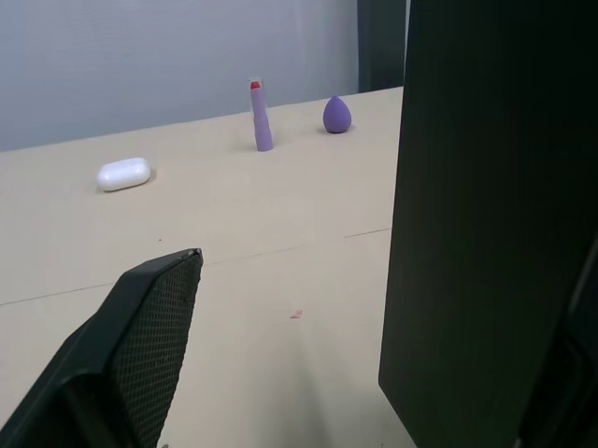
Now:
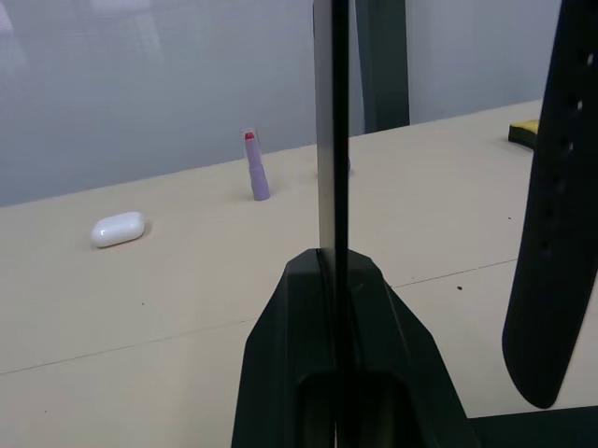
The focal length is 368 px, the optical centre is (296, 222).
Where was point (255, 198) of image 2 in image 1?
[258, 149]
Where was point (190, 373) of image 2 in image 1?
[215, 298]
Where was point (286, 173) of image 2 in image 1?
[287, 127]
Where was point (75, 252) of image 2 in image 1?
[81, 196]
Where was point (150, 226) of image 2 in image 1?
[155, 172]
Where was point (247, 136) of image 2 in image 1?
[252, 85]
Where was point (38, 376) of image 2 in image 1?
[67, 301]
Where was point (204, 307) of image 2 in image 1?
[220, 244]
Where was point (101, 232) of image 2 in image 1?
[106, 177]
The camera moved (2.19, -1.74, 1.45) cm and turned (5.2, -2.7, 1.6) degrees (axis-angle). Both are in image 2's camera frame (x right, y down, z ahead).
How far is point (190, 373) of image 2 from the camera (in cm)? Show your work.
Same point in image 1: (215, 298)
Lens distortion: small
Corrected for the turn = (215, 298) rotated by (-5.2, 2.7, -1.6) degrees = (234, 335)
Parallax in x = 234 - 190 = 44 px
Pixels from centre = 234 - 296 = -62 px
Depth = (focal length * move right - pixels from centre * move ahead) / parallax = (368 * 2.19 - (-62) * 1.45) / 44 = (805.92 - (-89.9)) / 44 = 895.82 / 44 = 20.4 cm
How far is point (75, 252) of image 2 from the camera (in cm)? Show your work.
Same point in image 1: (81, 196)
Lens distortion: small
Corrected for the turn = (81, 196) rotated by (-5.2, 2.7, -1.6) degrees = (104, 235)
Parallax in x = 104 - 75 = 29 px
Pixels from centre = 104 - 296 = -192 px
Depth = (focal length * move right - pixels from centre * move ahead) / parallax = (368 * 2.19 - (-192) * 1.45) / 29 = (805.92 - (-278.4)) / 29 = 1084.32 / 29 = 37.4 cm
